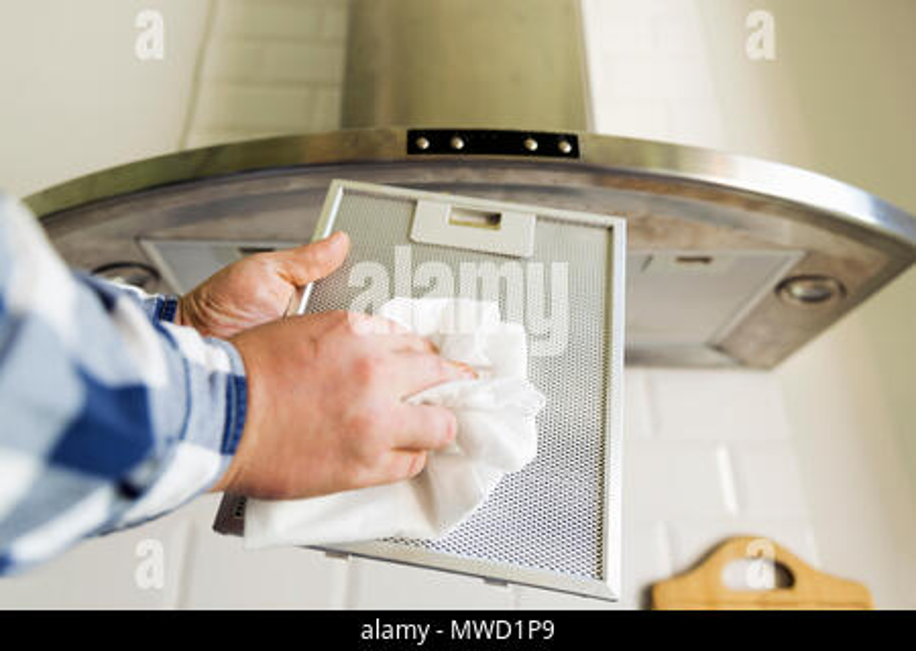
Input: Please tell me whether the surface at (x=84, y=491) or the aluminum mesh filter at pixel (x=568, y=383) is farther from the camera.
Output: The aluminum mesh filter at pixel (x=568, y=383)
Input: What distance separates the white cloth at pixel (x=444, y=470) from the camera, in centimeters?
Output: About 42.4 cm
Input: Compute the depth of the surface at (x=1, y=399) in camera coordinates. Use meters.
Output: About 0.283 m
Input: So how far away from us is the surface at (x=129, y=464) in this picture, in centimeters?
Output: About 31.7 cm
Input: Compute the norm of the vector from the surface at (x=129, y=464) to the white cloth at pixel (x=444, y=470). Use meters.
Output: About 0.180 m
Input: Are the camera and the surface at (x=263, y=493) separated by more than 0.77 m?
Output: No
